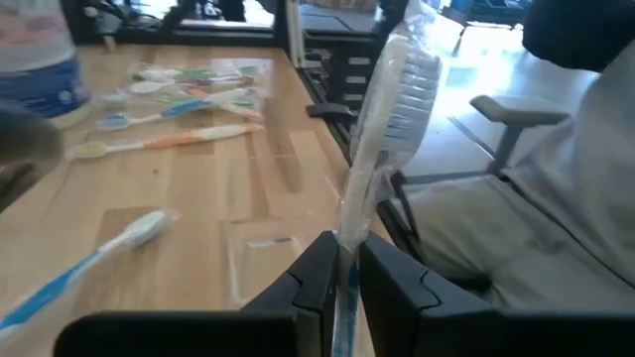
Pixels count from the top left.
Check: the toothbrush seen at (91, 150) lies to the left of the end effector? yep
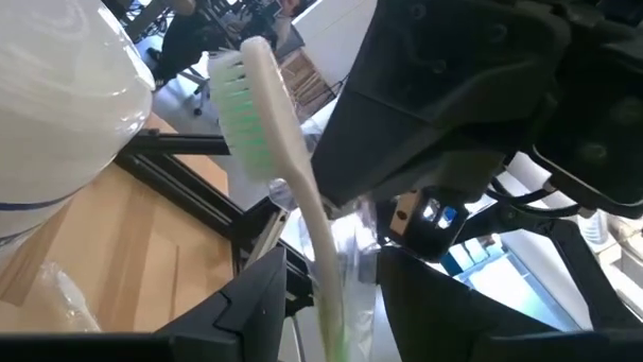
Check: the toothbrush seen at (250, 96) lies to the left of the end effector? yep
